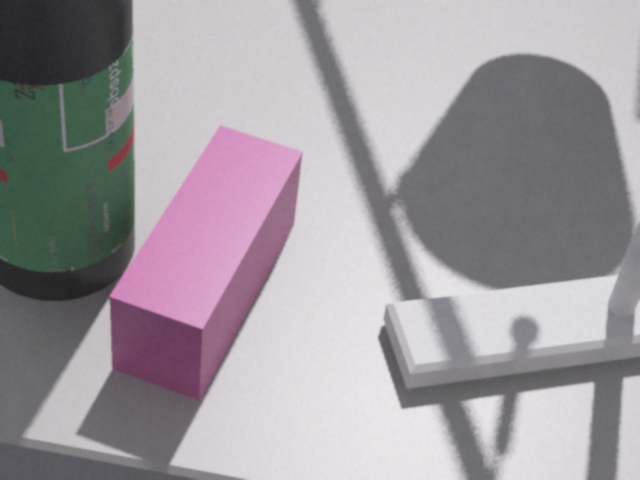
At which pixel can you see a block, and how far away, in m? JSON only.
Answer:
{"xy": [204, 262], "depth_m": 0.419}

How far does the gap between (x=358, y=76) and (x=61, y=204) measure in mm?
170

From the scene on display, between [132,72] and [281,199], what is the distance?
0.234 feet

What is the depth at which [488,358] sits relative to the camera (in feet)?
1.43

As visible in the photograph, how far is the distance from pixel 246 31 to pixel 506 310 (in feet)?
0.60

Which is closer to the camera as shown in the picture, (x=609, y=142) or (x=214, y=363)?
(x=214, y=363)

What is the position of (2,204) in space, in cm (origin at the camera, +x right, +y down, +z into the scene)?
(-10.0, -1.1, 41.9)

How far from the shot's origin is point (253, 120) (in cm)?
52.1

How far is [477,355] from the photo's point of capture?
0.43 meters

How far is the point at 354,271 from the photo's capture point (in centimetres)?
47.1

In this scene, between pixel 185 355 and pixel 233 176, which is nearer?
pixel 185 355

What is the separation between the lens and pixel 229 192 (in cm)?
44.1

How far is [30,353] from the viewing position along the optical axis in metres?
0.43

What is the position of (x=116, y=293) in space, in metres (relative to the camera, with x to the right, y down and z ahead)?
(-0.062, 0.016, 0.407)

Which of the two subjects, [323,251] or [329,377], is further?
[323,251]

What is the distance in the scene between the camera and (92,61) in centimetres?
38.2

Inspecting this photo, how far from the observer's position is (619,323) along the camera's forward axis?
17.74 inches

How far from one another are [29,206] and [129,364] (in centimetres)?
6.0
